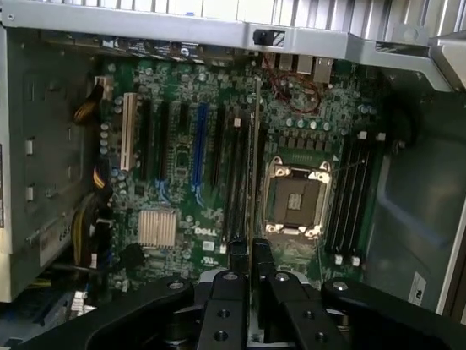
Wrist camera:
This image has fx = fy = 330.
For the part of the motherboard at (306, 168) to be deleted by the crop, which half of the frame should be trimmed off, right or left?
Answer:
Right.
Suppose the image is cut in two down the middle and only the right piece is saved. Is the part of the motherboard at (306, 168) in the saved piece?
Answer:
Yes.
